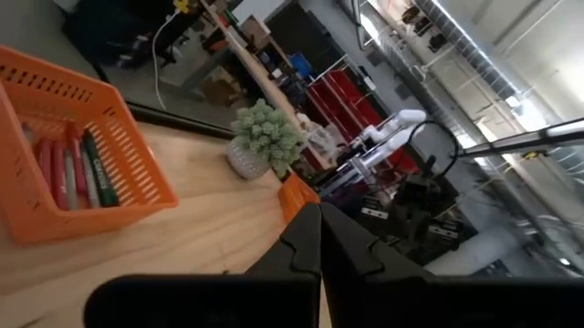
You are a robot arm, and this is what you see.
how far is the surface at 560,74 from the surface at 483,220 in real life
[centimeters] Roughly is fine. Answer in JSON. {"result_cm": 203}
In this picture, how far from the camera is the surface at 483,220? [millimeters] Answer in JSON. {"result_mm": 3990}
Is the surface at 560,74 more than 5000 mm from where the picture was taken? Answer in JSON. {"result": false}
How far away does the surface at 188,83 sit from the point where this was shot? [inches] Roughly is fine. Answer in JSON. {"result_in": 119}
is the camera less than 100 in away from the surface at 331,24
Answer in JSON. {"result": false}
